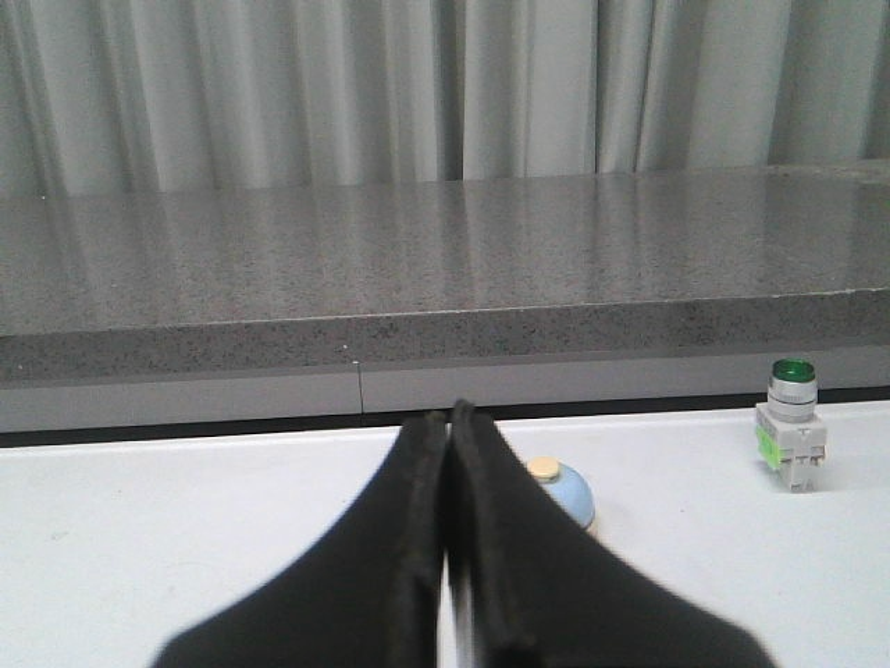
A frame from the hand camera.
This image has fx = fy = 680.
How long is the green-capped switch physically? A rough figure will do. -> 8 cm
